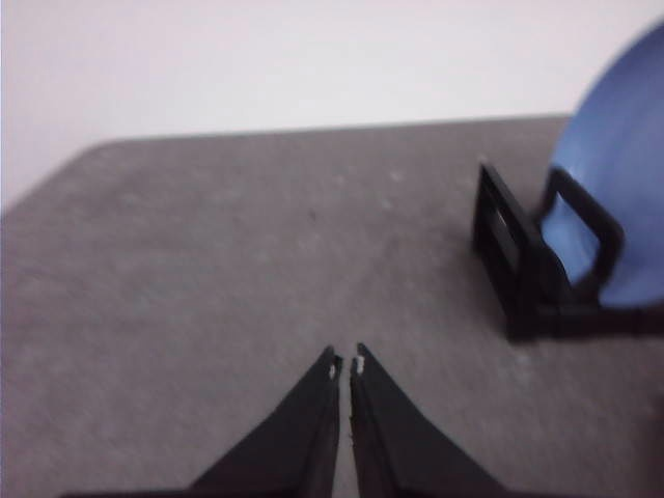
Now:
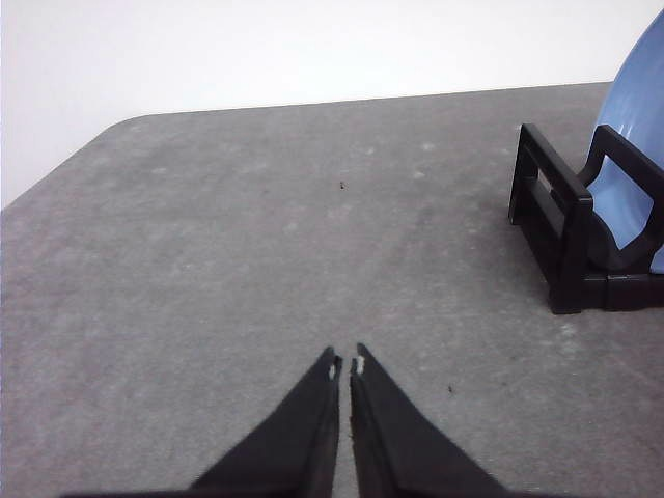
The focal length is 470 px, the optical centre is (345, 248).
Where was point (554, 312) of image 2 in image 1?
[510, 343]
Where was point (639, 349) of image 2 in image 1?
[588, 378]
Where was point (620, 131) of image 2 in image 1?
[571, 171]
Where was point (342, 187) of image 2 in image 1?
[313, 216]
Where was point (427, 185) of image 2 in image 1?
[394, 215]
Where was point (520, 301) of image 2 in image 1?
[479, 331]
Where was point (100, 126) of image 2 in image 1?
[70, 150]
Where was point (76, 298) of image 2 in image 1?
[42, 331]
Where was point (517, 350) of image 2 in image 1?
[475, 380]
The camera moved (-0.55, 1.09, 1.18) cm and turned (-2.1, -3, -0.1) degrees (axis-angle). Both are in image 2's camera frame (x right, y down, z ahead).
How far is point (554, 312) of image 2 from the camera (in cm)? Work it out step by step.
Same point in image 1: (510, 343)
Lens distortion: small
Without the rotation = (510, 343) rotated by (2.1, 3, 0.1) degrees = (537, 327)
Parallax in x = 537 - 554 = -17 px
Pixels from centre = 537 - 345 = 192 px
Depth = (focal length · move right - pixels from centre · move ahead) / parallax = (470 · (-0.55) - 192 · 1.18) / (-17) = (-258.5 - 226.56) / (-17) = -485.06 / (-17) = 28.5 cm
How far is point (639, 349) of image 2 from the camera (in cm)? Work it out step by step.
Same point in image 1: (588, 378)
Lens distortion: small
Without the rotation = (588, 378) rotated by (2.1, 3, 0.1) degrees = (617, 364)
Parallax in x = 617 - 639 = -22 px
Pixels from centre = 617 - 345 = 272 px
Depth = (focal length · move right - pixels from centre · move ahead) / parallax = (470 · (-0.55) - 272 · 1.18) / (-22) = (-258.5 - 320.96) / (-22) = -579.46 / (-22) = 26.3 cm
